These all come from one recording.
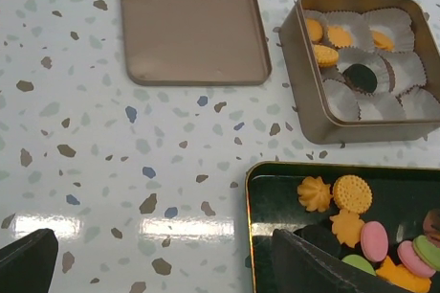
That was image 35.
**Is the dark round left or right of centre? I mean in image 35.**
Right.

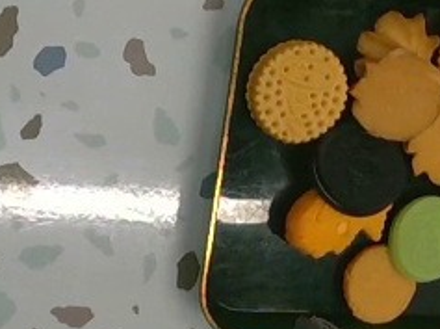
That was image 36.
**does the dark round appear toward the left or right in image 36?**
Right.

